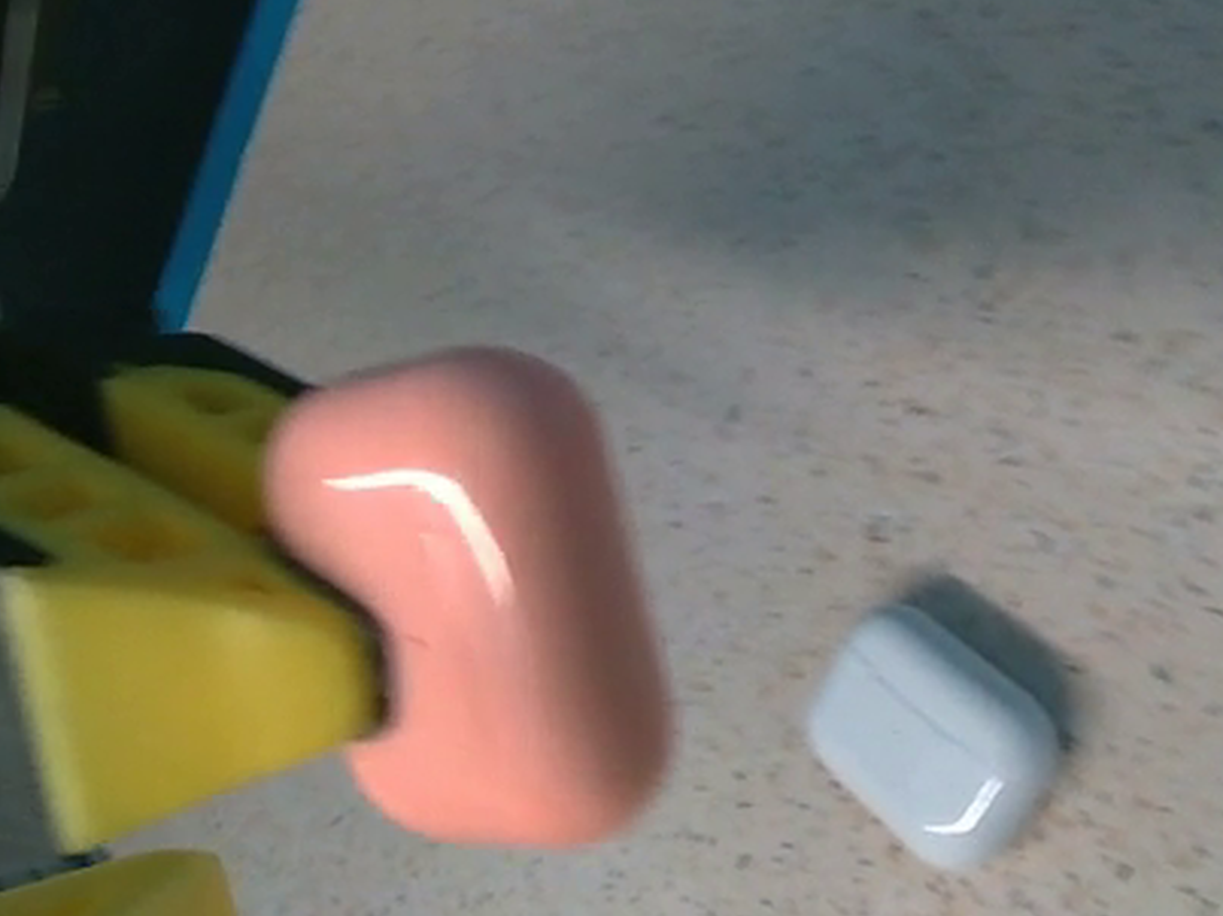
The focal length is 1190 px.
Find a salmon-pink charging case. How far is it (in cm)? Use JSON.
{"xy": [441, 486], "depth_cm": 12.4}
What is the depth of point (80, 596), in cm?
12.4
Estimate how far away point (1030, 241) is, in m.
0.30
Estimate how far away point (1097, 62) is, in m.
0.29
